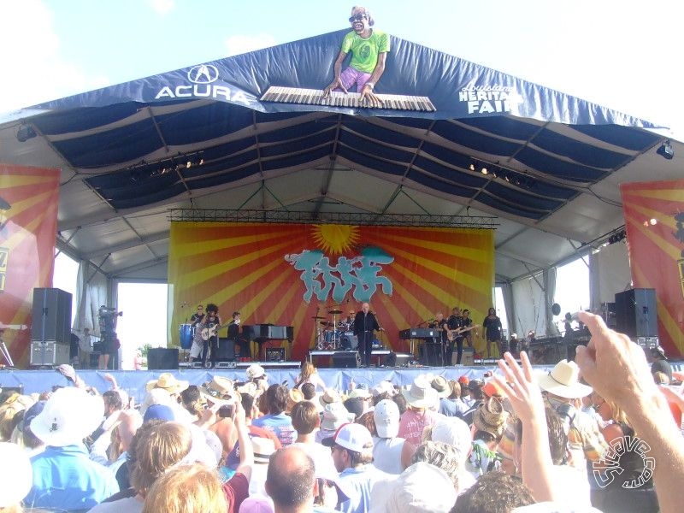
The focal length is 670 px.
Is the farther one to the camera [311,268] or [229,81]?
[311,268]

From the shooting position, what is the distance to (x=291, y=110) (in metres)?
10.2

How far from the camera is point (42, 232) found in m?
11.1

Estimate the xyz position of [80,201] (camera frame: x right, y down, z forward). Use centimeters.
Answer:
(-522, -110, 1335)

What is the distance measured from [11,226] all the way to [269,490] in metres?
10.2

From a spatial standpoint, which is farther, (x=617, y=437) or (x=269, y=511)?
(x=617, y=437)

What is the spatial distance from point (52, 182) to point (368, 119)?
5779 mm

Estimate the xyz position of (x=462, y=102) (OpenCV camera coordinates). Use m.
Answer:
(1.84, -2.35, 10.19)

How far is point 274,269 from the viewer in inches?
652

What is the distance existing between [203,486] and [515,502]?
632mm

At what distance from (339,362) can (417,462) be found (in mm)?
11584

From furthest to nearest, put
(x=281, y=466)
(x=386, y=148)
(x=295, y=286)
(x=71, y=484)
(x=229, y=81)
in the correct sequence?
(x=295, y=286)
(x=386, y=148)
(x=229, y=81)
(x=71, y=484)
(x=281, y=466)

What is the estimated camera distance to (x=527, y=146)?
1211cm

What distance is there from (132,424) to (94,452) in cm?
70

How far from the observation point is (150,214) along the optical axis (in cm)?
1600

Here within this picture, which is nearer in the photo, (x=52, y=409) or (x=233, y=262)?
(x=52, y=409)

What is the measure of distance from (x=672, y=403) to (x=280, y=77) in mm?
8727

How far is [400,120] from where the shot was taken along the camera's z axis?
12.3 meters

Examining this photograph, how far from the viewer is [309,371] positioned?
21.0ft

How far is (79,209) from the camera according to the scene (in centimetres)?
1373

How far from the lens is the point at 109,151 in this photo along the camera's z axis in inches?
454

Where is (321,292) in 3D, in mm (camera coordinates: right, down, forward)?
(-497, 899, 16531)

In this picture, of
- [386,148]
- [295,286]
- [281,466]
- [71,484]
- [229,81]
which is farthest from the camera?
[295,286]
